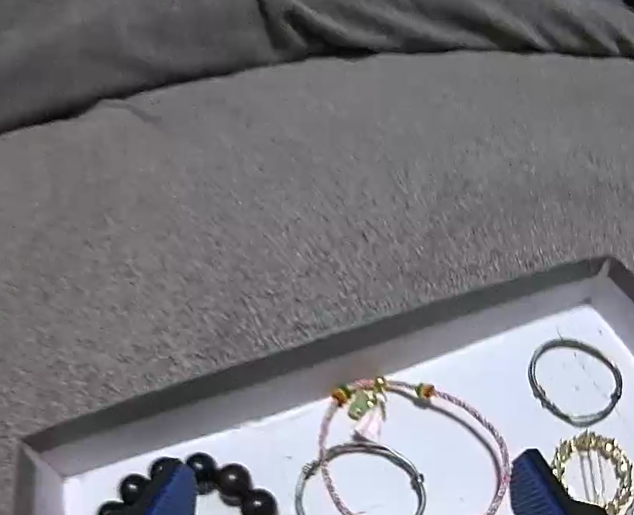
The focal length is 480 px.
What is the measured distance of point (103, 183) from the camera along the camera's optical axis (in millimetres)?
351

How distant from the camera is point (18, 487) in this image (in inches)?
5.63

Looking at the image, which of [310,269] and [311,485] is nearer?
[311,485]

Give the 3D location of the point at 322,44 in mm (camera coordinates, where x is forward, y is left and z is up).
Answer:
(520, -3, 250)

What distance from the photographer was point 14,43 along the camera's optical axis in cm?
46.0

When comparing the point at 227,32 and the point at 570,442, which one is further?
the point at 227,32

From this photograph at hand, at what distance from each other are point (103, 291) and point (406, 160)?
0.230m

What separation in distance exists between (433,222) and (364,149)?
4.01 inches

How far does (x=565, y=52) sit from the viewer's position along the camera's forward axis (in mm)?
591

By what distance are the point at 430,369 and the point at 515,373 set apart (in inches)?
1.60

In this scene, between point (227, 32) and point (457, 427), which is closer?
point (457, 427)

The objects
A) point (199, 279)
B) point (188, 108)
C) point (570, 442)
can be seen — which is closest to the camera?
point (570, 442)

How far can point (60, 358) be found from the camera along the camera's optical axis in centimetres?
22.6

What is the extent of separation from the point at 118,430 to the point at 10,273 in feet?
0.593

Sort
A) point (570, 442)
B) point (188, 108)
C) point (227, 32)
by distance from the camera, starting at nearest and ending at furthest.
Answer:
1. point (570, 442)
2. point (188, 108)
3. point (227, 32)

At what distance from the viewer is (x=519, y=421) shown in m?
0.185

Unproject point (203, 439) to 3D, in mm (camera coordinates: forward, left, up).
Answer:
(187, 49, -75)

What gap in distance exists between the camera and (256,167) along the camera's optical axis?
0.350 meters

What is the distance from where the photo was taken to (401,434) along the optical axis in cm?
18.7

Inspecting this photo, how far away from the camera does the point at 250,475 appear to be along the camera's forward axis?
0.170 metres

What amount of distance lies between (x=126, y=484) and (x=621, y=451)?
212 mm

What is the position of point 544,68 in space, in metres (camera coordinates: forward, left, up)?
(0.535, -0.283, 0.256)

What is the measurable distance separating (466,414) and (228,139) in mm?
294
